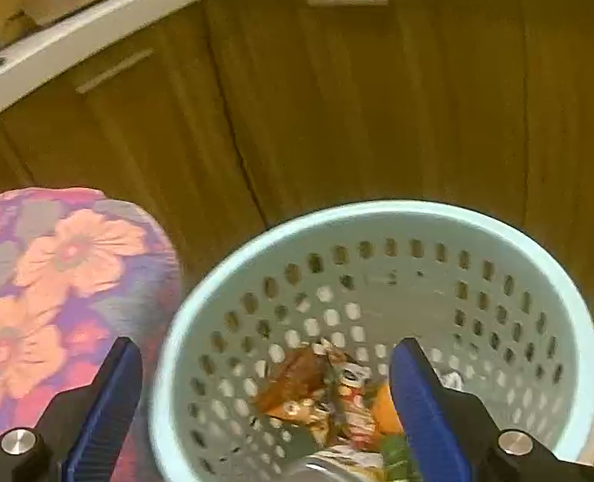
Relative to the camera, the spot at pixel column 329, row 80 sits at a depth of 0.74 m.
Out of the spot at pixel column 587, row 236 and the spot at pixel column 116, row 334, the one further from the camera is the spot at pixel column 587, row 236.
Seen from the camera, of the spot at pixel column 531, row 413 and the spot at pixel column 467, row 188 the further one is the spot at pixel column 467, row 188.
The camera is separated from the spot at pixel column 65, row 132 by 0.65 m.
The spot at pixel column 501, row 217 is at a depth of 0.67 m.
